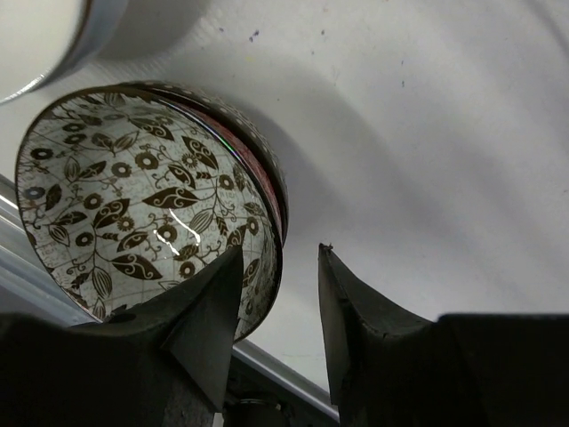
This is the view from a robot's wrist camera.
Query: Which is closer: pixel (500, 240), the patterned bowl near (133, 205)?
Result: patterned bowl near (133, 205)
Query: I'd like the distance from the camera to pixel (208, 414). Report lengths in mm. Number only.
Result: 94
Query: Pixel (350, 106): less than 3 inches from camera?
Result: No.
